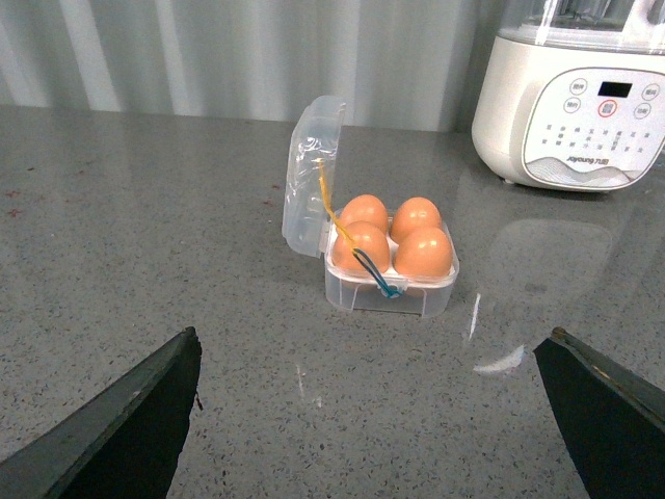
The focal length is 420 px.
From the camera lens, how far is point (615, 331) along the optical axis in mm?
312

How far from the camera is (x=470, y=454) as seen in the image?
8.73 inches

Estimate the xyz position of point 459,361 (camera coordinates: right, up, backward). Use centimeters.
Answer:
(8.6, -7.0, -27.8)

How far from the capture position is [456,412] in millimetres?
244

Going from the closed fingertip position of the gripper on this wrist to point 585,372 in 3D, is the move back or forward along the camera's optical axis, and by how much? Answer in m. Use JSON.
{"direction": "back", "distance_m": 0.018}

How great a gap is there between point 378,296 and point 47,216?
350 mm

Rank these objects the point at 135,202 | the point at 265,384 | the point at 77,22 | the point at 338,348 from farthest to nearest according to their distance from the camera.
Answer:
the point at 77,22, the point at 135,202, the point at 338,348, the point at 265,384

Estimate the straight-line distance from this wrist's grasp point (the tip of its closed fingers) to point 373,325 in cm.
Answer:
20.5

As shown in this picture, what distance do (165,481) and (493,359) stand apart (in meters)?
0.24

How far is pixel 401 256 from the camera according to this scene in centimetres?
30.4

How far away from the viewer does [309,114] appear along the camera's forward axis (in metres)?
0.27

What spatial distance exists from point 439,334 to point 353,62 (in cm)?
54.8

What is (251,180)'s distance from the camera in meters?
0.52

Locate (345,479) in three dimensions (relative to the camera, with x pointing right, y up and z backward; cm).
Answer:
(0.7, -11.2, -20.7)

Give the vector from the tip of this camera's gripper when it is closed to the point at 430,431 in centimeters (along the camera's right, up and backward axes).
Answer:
(4.7, -7.7, -13.0)

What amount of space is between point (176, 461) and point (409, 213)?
275 mm

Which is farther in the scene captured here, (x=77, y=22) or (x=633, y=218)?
(x=77, y=22)

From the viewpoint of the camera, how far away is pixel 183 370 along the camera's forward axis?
0.09m

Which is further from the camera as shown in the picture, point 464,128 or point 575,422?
point 464,128

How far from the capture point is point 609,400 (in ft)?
0.26

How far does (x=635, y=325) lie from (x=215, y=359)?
0.31 m

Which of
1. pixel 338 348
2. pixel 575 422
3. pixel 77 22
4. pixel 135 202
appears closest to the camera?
pixel 575 422

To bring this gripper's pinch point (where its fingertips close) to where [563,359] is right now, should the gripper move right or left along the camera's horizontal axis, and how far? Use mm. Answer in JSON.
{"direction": "right", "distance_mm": 43}

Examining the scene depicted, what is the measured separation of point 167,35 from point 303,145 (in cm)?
57.9

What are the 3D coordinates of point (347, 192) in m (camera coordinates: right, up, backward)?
(0.019, 0.076, -0.497)

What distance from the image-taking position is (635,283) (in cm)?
36.7

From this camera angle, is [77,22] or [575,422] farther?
[77,22]
